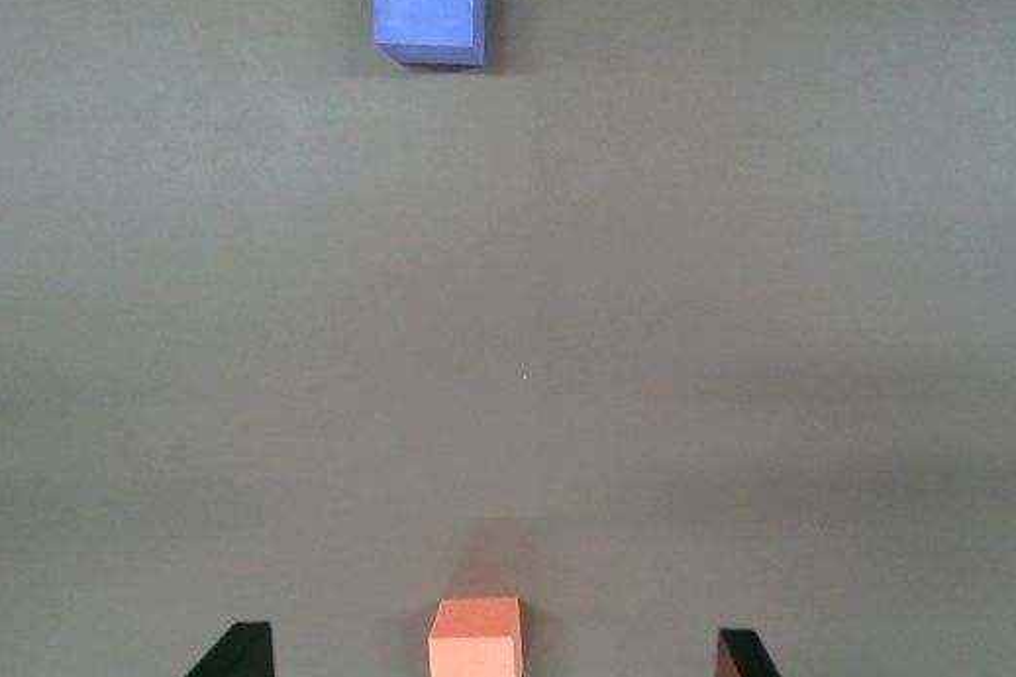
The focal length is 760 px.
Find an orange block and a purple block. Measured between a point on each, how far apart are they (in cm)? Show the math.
Orange block: pixel (475, 660), depth ≈ 54.2 cm
Purple block: pixel (430, 2), depth ≈ 44.8 cm
Gap in the image plane ≈ 42.6 cm
Depth gap = 54.2 − 44.8 = 9.4 cm
Straight-line distance = √(gap in the image plane² + depth gap²) = √(42.6² + 9.4²) = 43.6 cm
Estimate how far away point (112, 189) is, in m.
0.53
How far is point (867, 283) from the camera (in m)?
0.54
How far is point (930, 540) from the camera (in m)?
0.58
